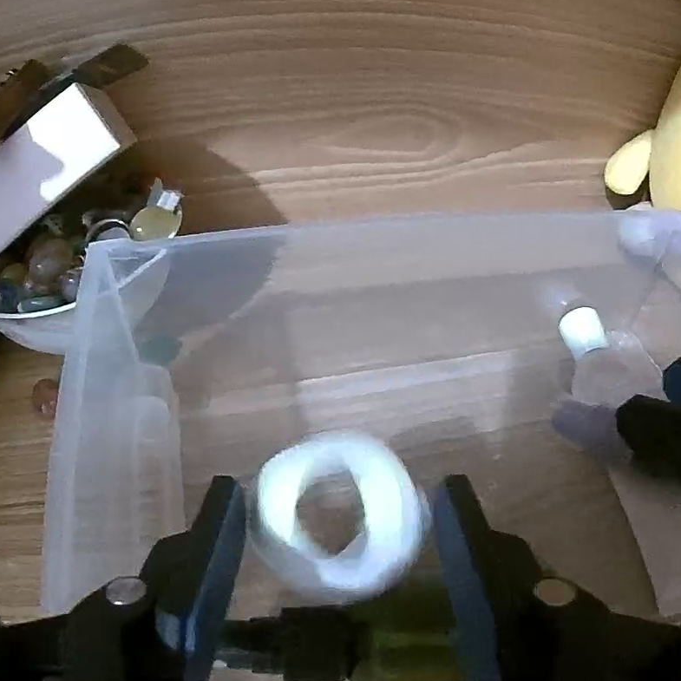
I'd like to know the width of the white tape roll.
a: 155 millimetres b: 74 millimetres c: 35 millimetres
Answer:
c
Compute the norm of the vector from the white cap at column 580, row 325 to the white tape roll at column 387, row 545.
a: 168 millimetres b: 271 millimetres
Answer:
a
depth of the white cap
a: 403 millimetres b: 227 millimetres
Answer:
b
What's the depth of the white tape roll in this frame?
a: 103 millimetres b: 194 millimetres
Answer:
a
